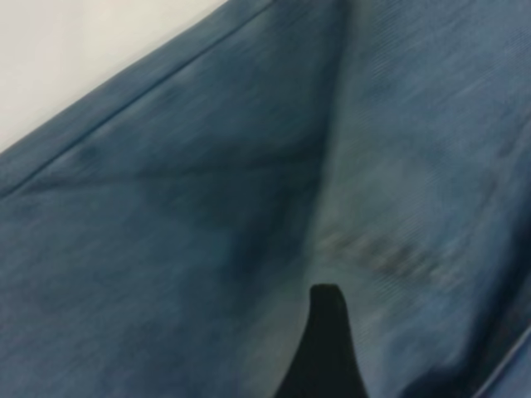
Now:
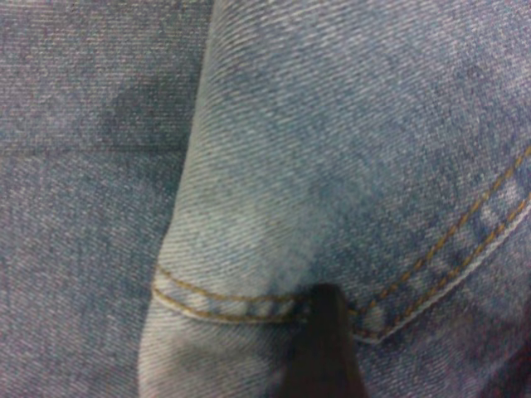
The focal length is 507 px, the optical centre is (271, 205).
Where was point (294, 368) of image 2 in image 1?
on the gripper
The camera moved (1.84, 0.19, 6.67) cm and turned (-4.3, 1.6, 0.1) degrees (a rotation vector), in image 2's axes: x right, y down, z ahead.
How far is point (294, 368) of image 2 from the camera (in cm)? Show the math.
Match in image 1: it moves with the camera, so can't triangulate
Depth: about 8.9 cm
